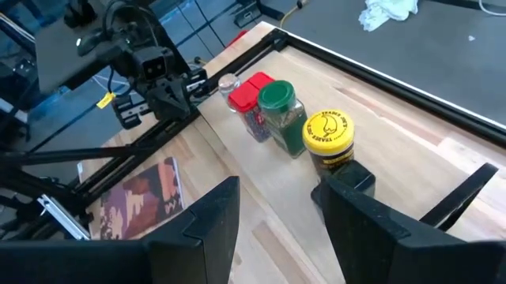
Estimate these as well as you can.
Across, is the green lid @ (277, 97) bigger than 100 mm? no
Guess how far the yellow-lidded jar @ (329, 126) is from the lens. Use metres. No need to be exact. It's 0.25 m away.
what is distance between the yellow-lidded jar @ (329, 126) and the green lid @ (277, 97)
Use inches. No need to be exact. It comes to 3 in.
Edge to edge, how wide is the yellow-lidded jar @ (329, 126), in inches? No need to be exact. 2 in wide.
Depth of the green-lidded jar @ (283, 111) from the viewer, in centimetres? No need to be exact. Maybe 30 cm.
